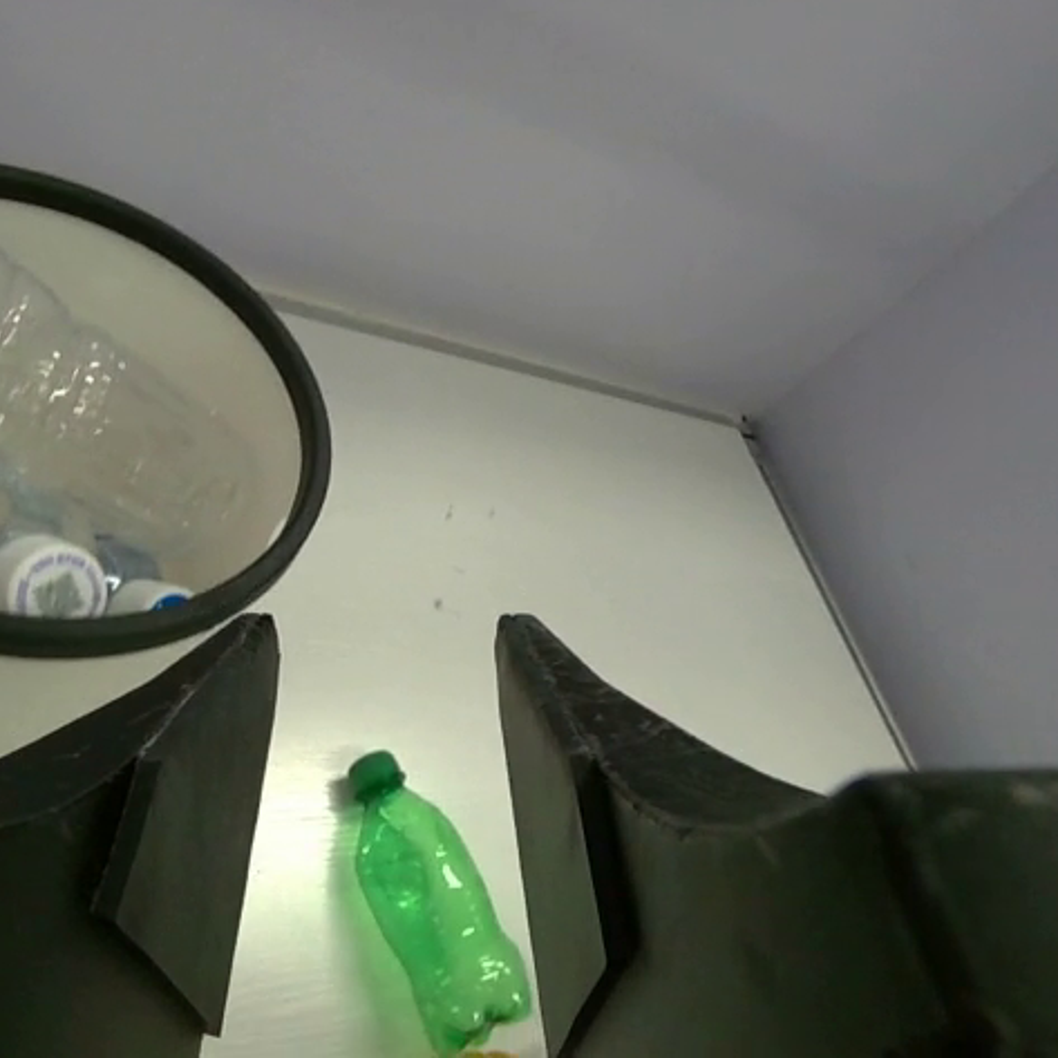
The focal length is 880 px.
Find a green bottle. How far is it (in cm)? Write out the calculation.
Location: (423, 889)
Edges: (378, 921), (478, 875)
Apparent size = √((478 − 378)² + (921 − 875)²) = 110 px
True size ≈ 5.8 cm
Distance from the camera = focal length × true size / apparent size = 880 × 5.8 / 110 = 46.4 cm
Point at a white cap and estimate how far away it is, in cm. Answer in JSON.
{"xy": [36, 575], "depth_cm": 23.8}
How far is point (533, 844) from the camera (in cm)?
11.3
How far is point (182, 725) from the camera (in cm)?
9.4
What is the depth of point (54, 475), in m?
0.30
